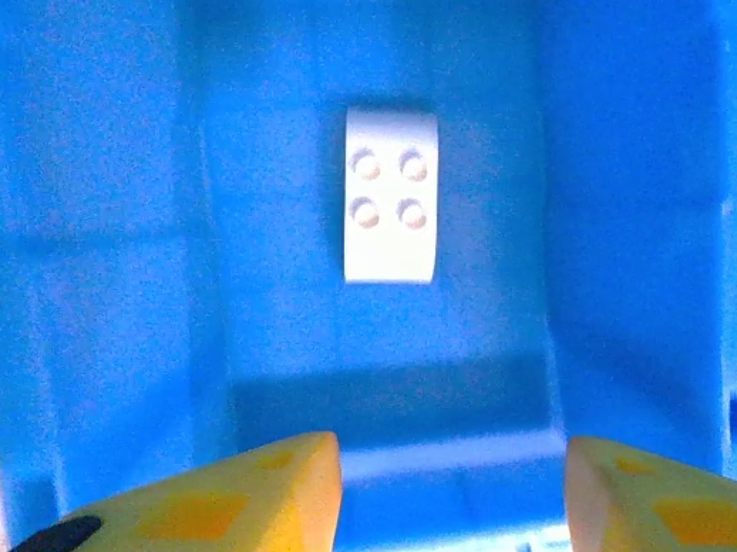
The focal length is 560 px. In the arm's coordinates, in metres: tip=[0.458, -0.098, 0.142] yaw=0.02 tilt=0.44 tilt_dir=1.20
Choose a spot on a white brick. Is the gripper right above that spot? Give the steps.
White brick: pixel (390, 195)
Where the gripper would land: (397, 328)
Offset right in the picture ≈ -0.004 m
Offset up in the picture ≈ 0.050 m
Picture right, in the arm's axes = (cos(yaw), sin(yaw)) = (cos(0.02), sin(0.02)) = (1.000, 0.020)
Picture up, in the arm's axes = (-sin(yaw), cos(yaw)) = (-0.020, 1.000)
Move = offset right × picture right + offset up × picture up = -0.004 × (1.000, 0.020) + 0.050 × (-0.020, 1.000) = (-0.005, 0.050) m
New position = tip + move = (0.458, -0.098) + (-0.005, 0.050) = (0.453, -0.048) m
Length of the move = √((-0.005)² + 0.050²) = 0.050 m
Lined up (within 0.02 m)? 0.050 ≥ 0.02, so no
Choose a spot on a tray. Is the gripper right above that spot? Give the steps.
Tray: pixel (629, 134)
Where the gripper would land: (397, 328)
Offset right in the picture ≈ 0.058 m
Offset up in the picture ≈ 0.065 m
Picture right, in the arm's axes = (cos(yaw), sin(yaw)) = (cos(0.02), sin(0.02)) = (1.000, 0.020)
Picture up, in the arm's axes = (-sin(yaw), cos(yaw)) = (-0.020, 1.000)
Move = offset right × picture right + offset up × picture up = 0.058 × (1.000, 0.020) + 0.065 × (-0.020, 1.000) = (0.057, 0.066) m
New position = tip + move = (0.458, -0.098) + (0.057, 0.066) = (0.515, -0.032) m
Length of the move = √(0.057² + 0.066²) = 0.087 m
Lined up (within 0.02 m)? 0.087 ≥ 0.02, so no
